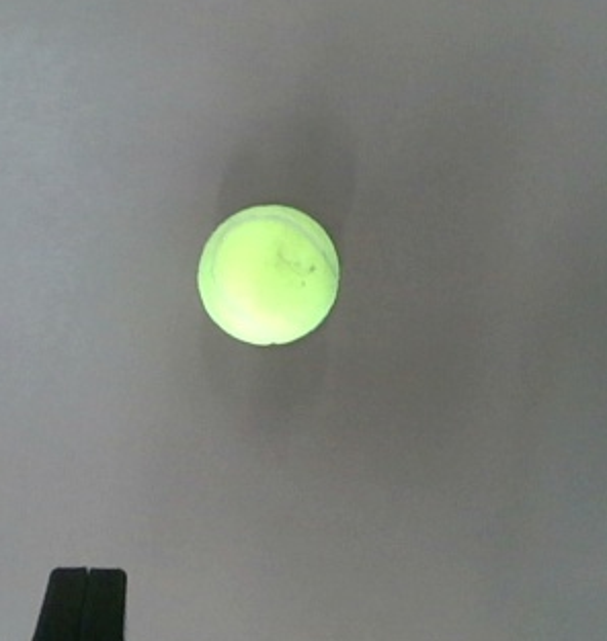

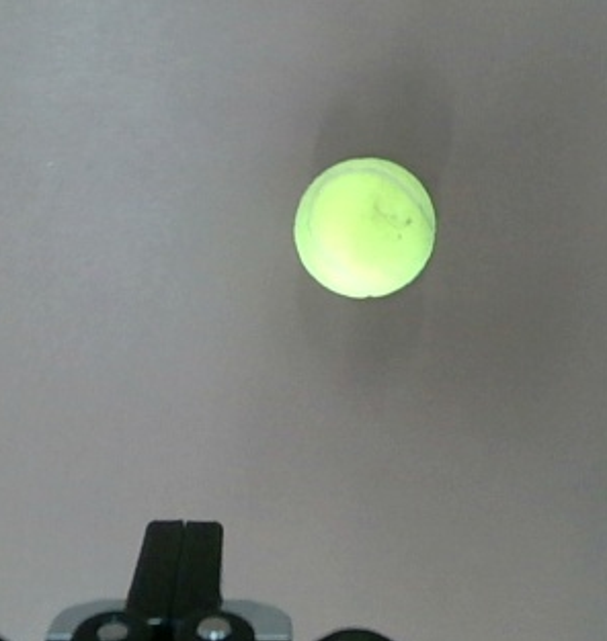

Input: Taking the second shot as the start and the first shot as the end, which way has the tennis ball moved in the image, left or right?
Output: Left.
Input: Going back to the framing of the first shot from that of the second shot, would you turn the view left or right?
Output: Right.
